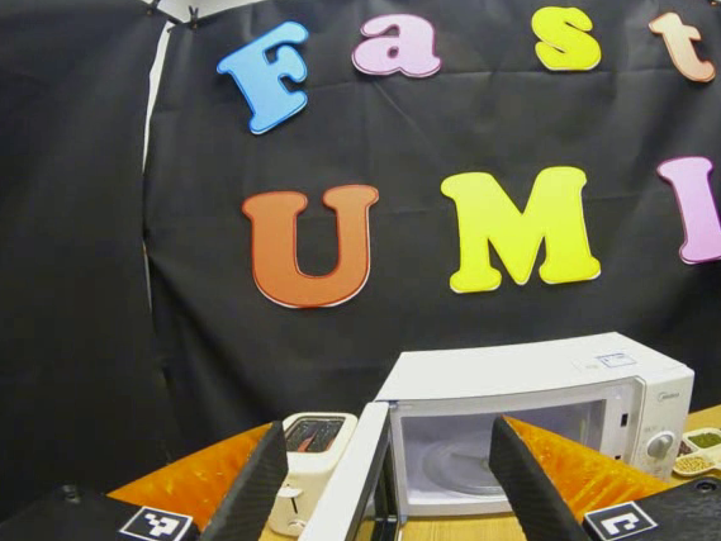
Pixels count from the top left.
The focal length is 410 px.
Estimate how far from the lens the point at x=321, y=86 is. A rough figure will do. 36 in.
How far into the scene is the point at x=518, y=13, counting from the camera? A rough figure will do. 32 in.
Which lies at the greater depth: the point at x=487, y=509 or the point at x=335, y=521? The point at x=487, y=509.
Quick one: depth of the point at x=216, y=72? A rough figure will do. 37 in.
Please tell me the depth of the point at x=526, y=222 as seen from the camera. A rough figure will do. 32 in.
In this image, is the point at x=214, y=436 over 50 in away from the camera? No.
